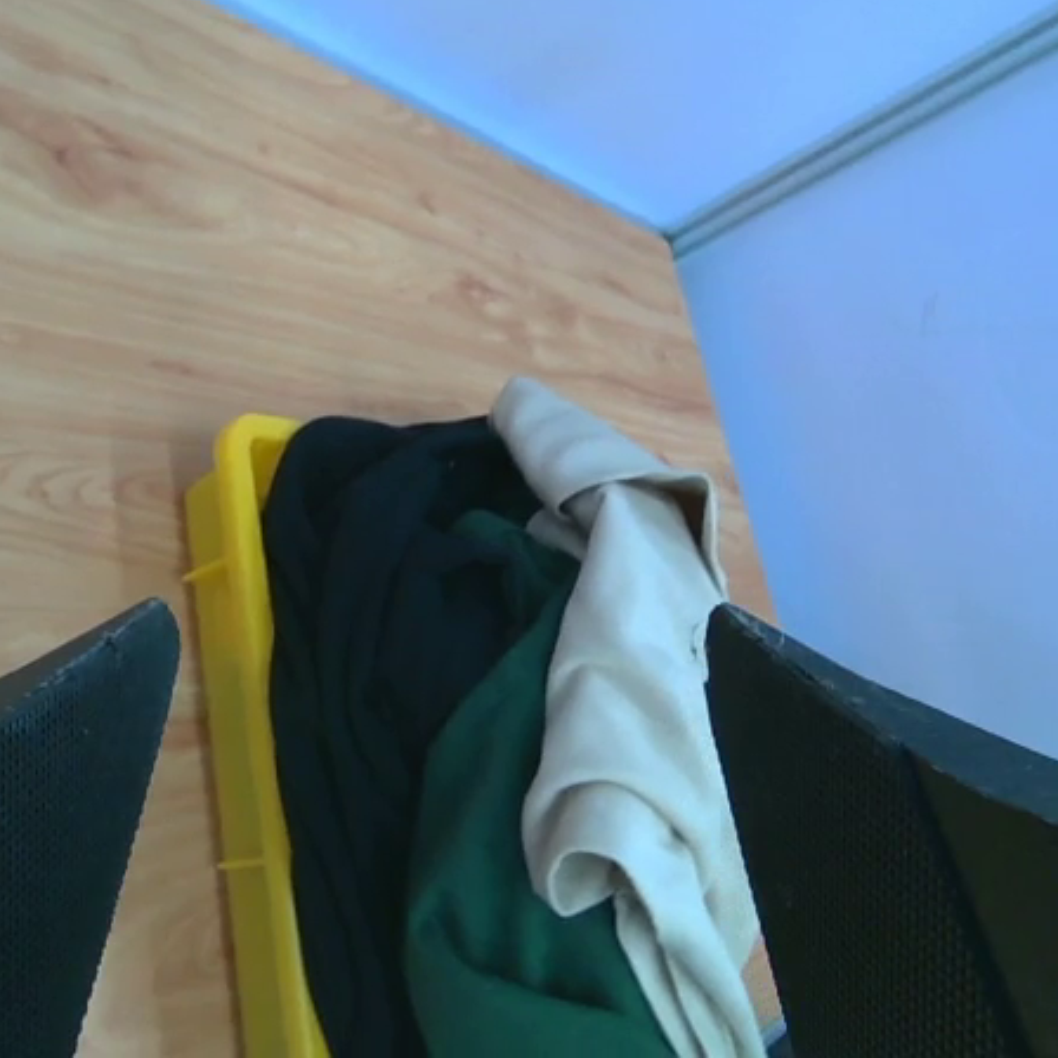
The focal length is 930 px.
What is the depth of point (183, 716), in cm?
40.2
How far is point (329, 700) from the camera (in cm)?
33.6
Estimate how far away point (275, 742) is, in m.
0.342
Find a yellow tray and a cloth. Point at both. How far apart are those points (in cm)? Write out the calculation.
Yellow tray: at (230, 586), depth ≈ 38.8 cm
Cloth: at (624, 811), depth ≈ 28.7 cm
Offset in the image plane ≈ 15.8 cm
Depth offset = 38.8 − 28.7 = 10.1 cm
Total distance = √(offset in the image plane² + depth offset²) = √(15.8² + 10.1²) = 18.8 cm
